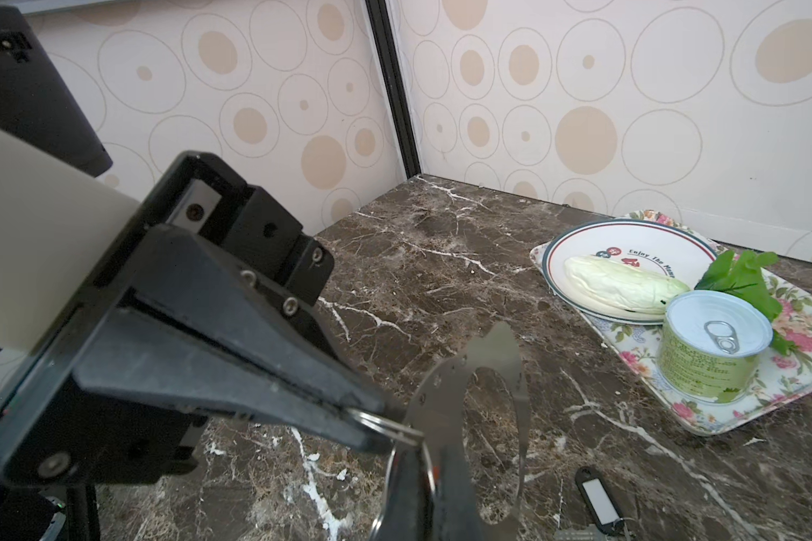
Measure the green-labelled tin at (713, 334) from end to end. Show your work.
Actual span ≈ 9.2 cm
Edges: (686, 392), (732, 296)
Span in the image = √((732 − 686)² + (392 − 296)²) = 106 px
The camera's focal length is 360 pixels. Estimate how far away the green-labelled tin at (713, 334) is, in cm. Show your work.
Distance from the camera = focal length × actual span ÷ span in the image = 360 × 9.2 ÷ 106 = 31.2 cm
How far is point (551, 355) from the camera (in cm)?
39.9
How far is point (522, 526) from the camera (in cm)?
28.2
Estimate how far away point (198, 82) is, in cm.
59.0
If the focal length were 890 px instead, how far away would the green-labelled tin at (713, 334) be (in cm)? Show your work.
Distance from the camera = focal length × actual span ÷ span in the image = 890 × 9.2 ÷ 106 = 77.2 cm
